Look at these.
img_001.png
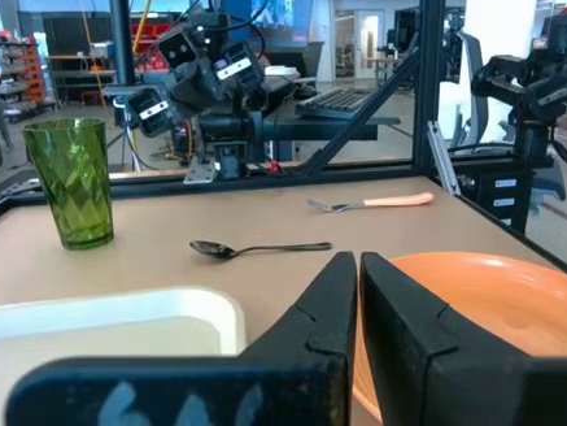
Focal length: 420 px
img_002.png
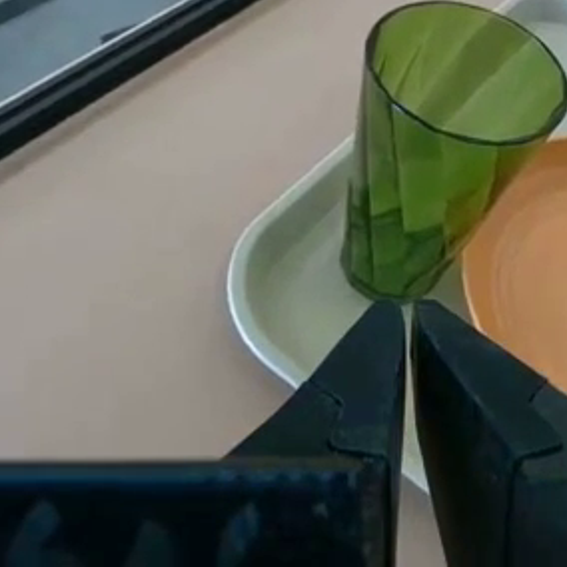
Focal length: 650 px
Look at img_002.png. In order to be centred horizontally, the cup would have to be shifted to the left.
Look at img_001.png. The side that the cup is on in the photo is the left.
